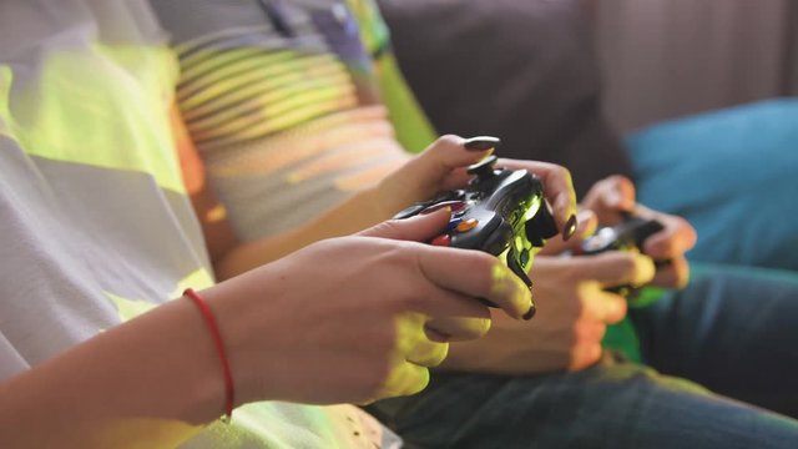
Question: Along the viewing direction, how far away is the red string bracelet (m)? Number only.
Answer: 0.566

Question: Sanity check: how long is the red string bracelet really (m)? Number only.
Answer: 0.060

